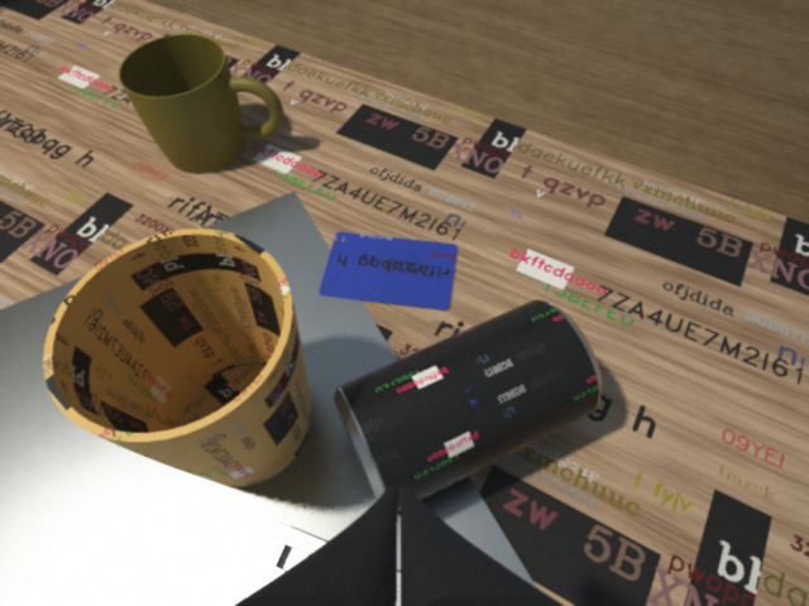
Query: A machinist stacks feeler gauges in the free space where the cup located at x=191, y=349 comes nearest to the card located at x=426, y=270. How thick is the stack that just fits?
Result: about 56 millimeters
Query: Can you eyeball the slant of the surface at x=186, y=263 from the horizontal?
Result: about 85 deg
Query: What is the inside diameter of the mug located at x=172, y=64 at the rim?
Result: about 70 millimeters
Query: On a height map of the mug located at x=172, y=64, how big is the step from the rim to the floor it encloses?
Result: about 68 millimeters
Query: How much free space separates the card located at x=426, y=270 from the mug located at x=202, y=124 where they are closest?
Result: about 96 millimeters
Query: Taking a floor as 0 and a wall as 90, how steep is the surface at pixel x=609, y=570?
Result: about 0 deg
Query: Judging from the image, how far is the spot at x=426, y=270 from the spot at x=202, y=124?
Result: about 188 millimeters
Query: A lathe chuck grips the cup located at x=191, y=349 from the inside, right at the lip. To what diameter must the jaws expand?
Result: about 90 millimeters
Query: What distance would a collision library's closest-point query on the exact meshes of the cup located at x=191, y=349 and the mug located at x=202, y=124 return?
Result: about 159 millimeters
